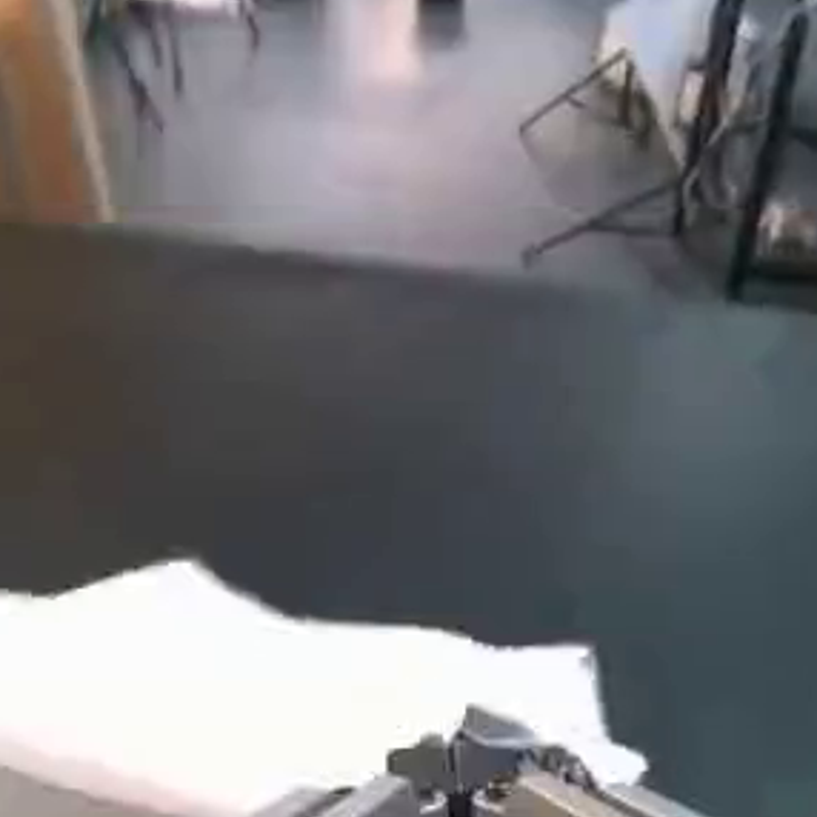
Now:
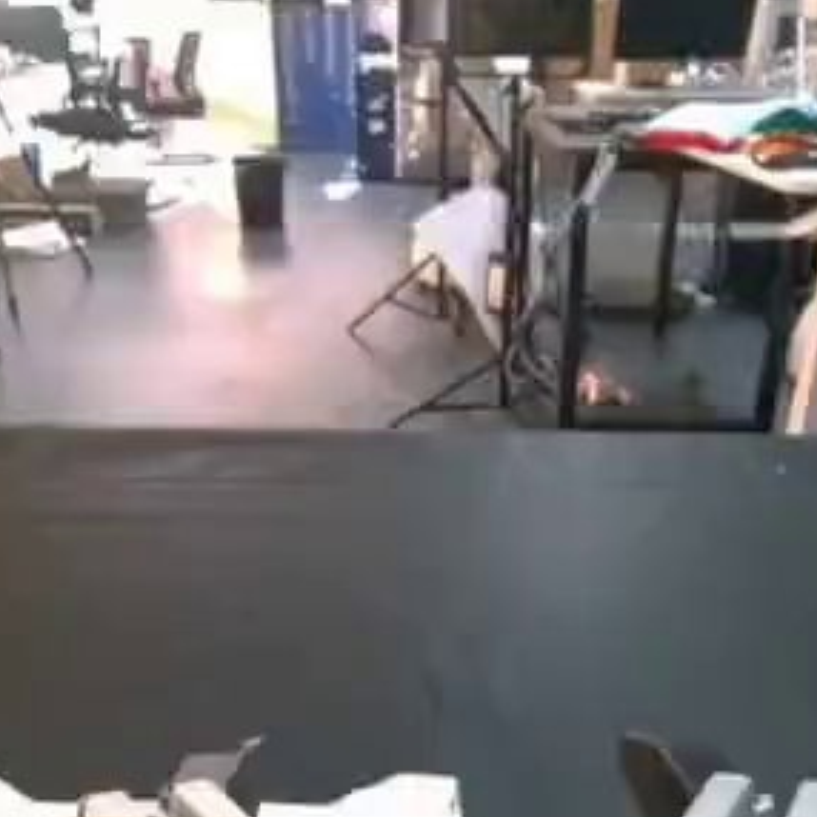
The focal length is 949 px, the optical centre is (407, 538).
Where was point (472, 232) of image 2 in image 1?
[672, 29]
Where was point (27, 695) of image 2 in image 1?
[164, 534]
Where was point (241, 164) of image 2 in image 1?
out of view
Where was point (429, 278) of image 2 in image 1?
[615, 79]
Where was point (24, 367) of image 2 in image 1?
[185, 145]
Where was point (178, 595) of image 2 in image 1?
[315, 447]
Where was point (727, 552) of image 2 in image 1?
out of view
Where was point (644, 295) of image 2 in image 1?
out of view
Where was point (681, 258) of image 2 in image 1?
out of view
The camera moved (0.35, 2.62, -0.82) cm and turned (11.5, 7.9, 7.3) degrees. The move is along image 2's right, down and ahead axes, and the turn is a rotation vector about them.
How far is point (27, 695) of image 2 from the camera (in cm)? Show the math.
Same point in image 1: (164, 534)
Lens distortion: small
With the camera's turn undone = (164, 534) rotated by (-11.5, -7.9, -7.3) degrees = (25, 773)
Parallax in y = 773 - 695 = 78 px
Pixels from centre = 773 - 538 = 235 px
Depth = (focal length * move down - pixels from centre * move ahead) / parallax = (949 * 2.62 - 235 * (-0.82)) / 78 = (2486.38 - (-192.7)) / 78 = 2679.08 / 78 = 34.3 cm
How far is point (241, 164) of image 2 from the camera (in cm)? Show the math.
Same point in image 1: out of view, so can't triangulate
Estimated depth ~ 505.6 cm
